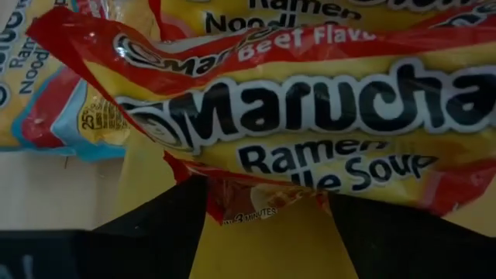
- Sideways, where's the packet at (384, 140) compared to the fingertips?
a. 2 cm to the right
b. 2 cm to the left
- a
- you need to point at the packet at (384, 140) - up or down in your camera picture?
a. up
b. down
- a
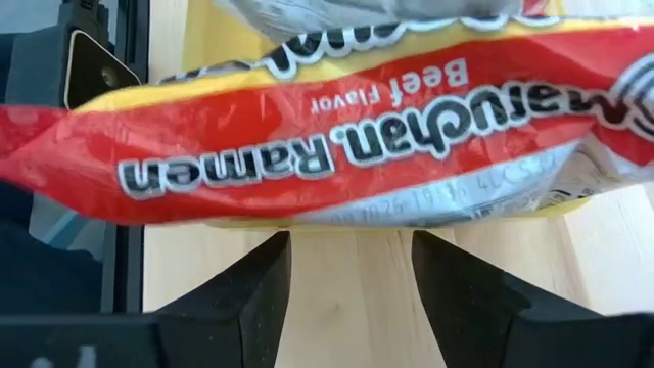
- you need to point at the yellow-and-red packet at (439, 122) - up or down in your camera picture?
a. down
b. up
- b
